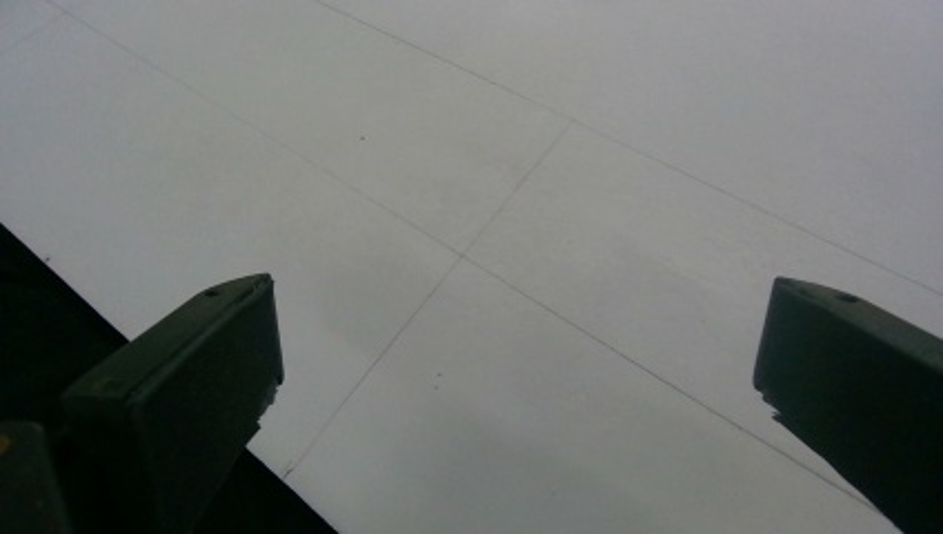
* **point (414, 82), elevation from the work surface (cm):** 0
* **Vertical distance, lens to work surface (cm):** 19
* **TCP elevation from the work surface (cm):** 8
